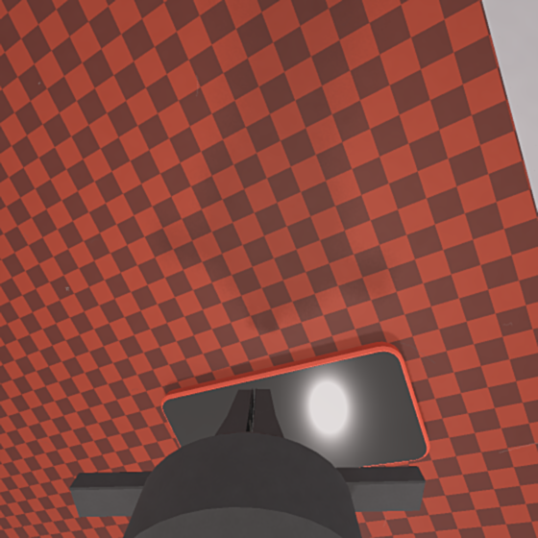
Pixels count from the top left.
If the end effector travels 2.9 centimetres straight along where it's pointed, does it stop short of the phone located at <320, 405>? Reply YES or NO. NO.
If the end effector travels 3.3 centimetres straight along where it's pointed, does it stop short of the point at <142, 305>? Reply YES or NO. YES.
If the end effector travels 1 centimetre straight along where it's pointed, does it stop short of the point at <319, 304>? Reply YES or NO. YES.
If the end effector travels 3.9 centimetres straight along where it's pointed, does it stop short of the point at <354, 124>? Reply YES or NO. NO.
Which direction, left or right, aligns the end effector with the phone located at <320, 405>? Right.
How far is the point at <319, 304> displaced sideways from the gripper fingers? Right 35 millimetres.
